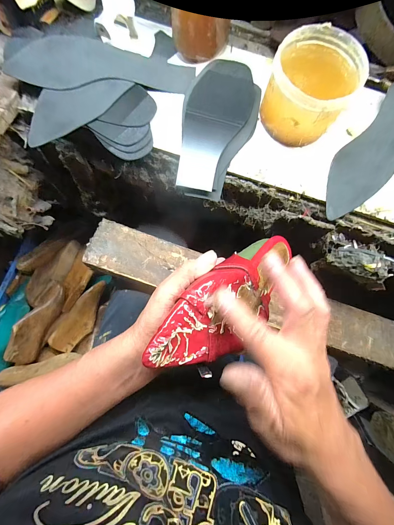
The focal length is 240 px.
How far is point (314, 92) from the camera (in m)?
0.263
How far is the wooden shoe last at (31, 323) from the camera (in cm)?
66.0
